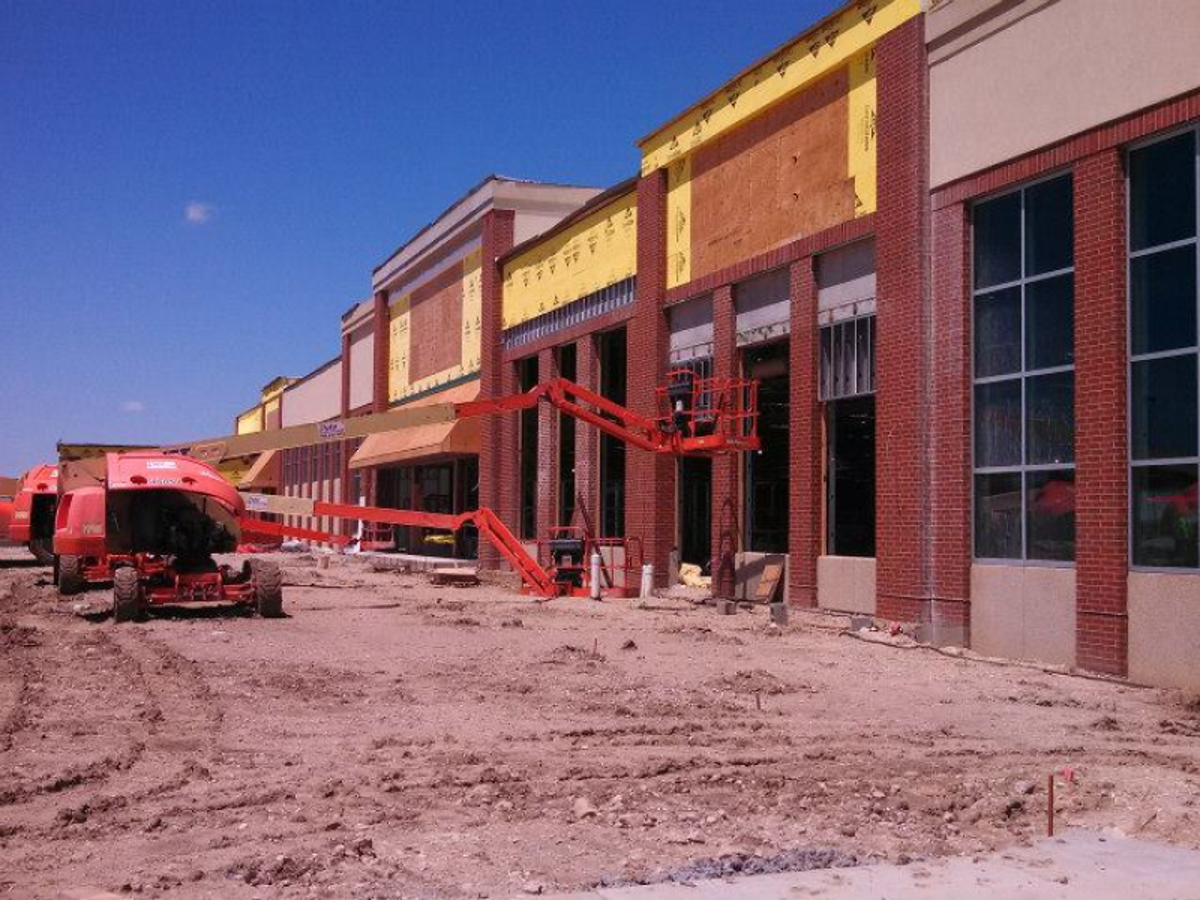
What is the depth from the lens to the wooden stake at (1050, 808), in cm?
708.2
